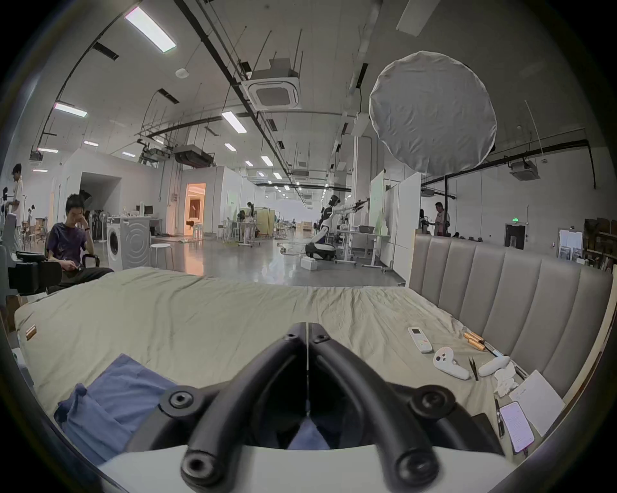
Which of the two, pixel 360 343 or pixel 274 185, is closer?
pixel 360 343

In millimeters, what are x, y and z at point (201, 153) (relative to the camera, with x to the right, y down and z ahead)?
(-4110, -3597, 5617)

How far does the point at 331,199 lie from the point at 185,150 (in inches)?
217.52

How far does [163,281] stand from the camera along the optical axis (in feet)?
2.693

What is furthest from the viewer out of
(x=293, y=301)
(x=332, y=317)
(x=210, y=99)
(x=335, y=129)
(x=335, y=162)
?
(x=335, y=162)

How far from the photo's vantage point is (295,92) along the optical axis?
2521 mm

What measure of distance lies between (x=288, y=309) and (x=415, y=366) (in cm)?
52.5

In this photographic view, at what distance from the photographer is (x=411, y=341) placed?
1.660ft

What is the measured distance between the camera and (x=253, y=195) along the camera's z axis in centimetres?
719.9

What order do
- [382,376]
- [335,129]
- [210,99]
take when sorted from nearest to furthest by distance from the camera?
[382,376], [210,99], [335,129]

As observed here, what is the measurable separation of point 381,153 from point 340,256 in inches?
159.33

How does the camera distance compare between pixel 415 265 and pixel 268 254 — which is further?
pixel 268 254

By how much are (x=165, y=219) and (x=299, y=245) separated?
17.944 ft

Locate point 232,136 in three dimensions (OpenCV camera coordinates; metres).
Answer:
(-3.061, -4.461, 6.062)

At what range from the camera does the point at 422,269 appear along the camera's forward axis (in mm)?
906

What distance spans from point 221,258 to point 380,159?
18.975 feet

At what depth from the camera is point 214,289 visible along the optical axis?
0.844 m

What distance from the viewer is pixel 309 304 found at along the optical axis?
800mm

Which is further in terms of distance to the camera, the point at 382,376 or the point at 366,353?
the point at 366,353

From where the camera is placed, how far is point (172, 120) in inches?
167.50

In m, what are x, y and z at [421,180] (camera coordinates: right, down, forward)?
(1.643, -0.979, 2.235)

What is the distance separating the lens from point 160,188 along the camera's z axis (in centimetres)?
551.6

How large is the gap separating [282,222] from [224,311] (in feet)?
21.328
